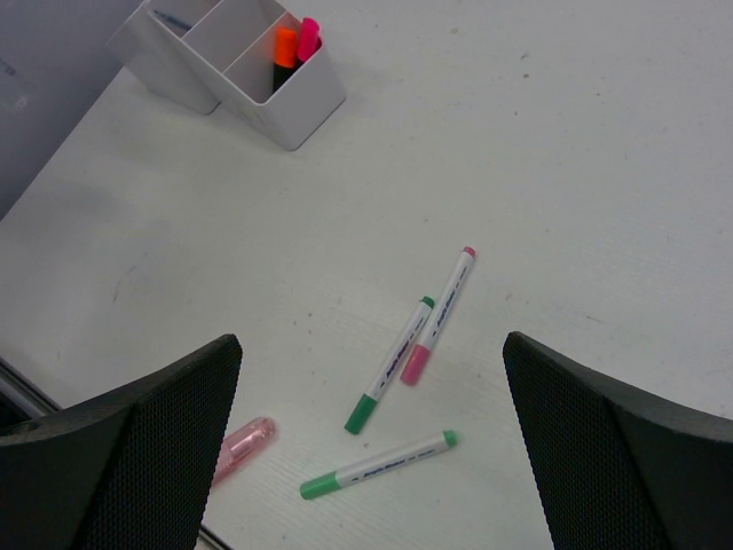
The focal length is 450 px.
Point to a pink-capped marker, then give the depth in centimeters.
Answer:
[440,314], 35.8 centimeters

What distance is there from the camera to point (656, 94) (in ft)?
1.279

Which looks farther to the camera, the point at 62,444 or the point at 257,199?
the point at 257,199

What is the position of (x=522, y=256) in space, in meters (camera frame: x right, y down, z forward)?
(0.120, -0.021, 0.366)

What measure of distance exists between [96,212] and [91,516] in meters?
0.564

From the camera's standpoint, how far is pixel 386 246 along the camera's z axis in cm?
40.6

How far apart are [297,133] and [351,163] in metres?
0.068

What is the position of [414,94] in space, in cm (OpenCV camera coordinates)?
(4.0, -19.6, 47.0)

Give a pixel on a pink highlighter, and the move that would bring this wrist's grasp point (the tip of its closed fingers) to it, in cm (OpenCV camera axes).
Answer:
(243, 447), offset (-10.4, 11.4, 20.9)

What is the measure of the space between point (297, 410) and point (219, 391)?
249mm

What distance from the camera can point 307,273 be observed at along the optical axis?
1.372ft

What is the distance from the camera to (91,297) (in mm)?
485

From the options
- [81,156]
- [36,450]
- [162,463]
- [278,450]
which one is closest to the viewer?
[36,450]

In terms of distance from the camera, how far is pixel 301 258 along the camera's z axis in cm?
42.7

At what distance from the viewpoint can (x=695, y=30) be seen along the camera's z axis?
0.405m

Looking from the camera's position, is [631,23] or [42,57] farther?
[42,57]

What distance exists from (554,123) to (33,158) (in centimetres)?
69.3

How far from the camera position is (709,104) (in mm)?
372

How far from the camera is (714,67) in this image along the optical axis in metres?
0.385
